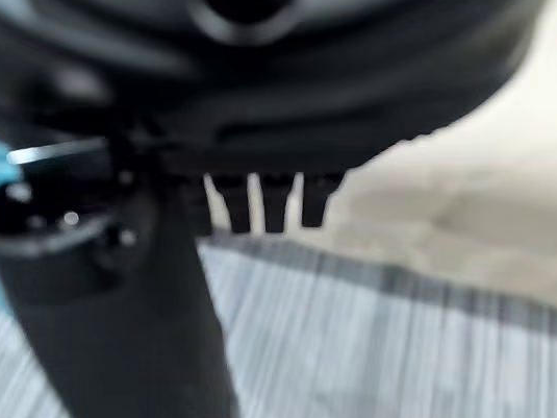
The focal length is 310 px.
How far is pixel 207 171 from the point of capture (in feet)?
0.215

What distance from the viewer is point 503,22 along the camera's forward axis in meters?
0.048

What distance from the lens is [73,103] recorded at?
0.160 ft

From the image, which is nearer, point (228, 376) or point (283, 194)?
point (228, 376)

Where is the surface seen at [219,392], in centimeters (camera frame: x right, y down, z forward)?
(-1.5, 4.6, 7.5)

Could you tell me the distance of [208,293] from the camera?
71 mm

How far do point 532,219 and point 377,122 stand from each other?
331 millimetres

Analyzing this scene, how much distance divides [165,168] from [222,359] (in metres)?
0.049

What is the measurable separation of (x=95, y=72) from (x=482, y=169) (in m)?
0.284

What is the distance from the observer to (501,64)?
54 mm

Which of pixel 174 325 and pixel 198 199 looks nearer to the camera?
pixel 174 325

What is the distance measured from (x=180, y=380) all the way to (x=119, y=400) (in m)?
0.013

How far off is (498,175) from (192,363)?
0.280 metres

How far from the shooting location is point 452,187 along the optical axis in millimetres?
294

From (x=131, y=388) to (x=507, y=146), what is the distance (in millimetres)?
273

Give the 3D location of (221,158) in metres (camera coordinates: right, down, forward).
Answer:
(-0.011, -0.010, 0.062)

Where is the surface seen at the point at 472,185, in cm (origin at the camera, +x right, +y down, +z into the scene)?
(16.8, -2.0, 28.0)

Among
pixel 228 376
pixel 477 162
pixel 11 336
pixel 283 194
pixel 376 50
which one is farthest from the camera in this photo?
pixel 11 336

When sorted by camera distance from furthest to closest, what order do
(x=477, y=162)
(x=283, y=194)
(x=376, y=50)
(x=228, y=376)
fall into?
(x=477, y=162)
(x=283, y=194)
(x=228, y=376)
(x=376, y=50)

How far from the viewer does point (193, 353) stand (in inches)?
2.60

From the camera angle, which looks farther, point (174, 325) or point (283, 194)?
point (283, 194)

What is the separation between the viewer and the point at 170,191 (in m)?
0.062

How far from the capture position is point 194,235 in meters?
0.067
